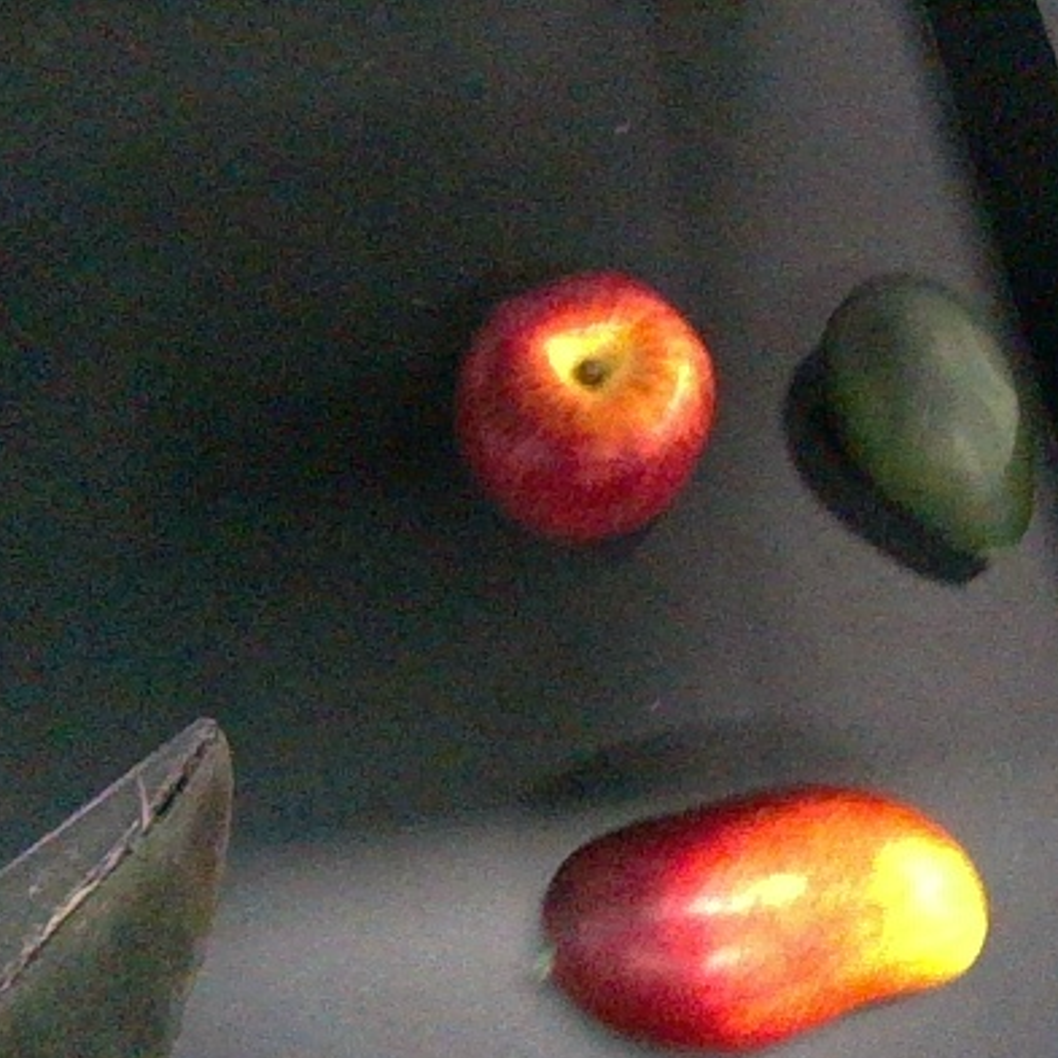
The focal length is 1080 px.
the red-yellow oblong fruit at (768, 913) or the dark green fruit at (930, 415) larger: red-yellow oblong fruit
width across the red-yellow oblong fruit at (768, 913) (mm): 61
the apple at (582, 402)_width (mm): 80
